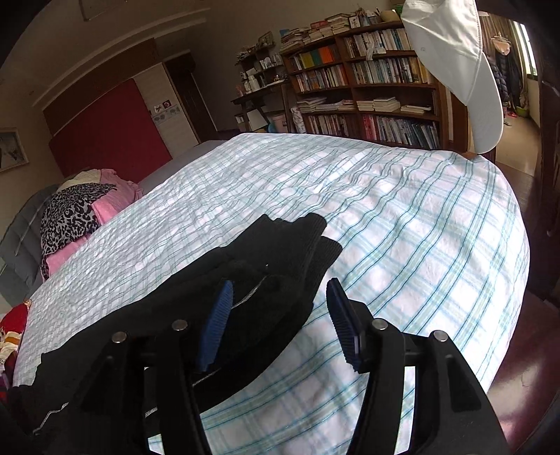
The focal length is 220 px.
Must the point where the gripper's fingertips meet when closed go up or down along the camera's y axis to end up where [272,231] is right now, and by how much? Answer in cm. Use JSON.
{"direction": "up", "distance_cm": 3.5}

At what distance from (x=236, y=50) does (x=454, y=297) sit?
3840 mm

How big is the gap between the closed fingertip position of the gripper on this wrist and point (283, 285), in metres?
0.027

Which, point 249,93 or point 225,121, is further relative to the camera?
point 225,121

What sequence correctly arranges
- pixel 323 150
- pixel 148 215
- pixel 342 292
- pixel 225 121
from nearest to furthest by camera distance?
pixel 342 292 → pixel 323 150 → pixel 148 215 → pixel 225 121

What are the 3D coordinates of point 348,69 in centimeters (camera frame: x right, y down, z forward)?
(61.8, -139.8, 143.0)

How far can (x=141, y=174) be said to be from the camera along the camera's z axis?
2.821m

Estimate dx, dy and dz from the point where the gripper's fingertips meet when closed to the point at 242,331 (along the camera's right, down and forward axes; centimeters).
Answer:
(-2.7, 3.8, 1.4)

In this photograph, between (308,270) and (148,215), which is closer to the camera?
(308,270)

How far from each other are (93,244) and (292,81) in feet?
7.846

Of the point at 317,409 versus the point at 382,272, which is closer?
the point at 317,409

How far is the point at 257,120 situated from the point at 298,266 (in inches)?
136.47

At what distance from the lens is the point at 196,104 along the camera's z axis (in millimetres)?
4673

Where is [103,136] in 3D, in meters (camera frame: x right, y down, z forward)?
(-2.672, -1.431, 2.259)

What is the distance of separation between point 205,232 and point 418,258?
12.05 inches

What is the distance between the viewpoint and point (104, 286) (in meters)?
0.342

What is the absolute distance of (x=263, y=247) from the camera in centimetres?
19.0

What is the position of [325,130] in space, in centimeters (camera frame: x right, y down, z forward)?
(53.9, -111.8, 221.0)

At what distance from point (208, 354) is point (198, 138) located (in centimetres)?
411.0

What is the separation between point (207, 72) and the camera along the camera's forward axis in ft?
11.863

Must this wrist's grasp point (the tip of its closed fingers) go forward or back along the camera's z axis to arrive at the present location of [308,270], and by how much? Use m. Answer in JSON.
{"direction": "forward", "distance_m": 0.045}

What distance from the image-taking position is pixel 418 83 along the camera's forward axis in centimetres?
103.9

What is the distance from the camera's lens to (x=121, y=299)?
0.943 feet

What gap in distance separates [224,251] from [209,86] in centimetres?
513.7

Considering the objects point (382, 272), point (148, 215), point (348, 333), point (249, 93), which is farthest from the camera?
point (249, 93)

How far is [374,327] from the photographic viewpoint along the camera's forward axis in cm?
7.1

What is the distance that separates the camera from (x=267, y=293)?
0.156m
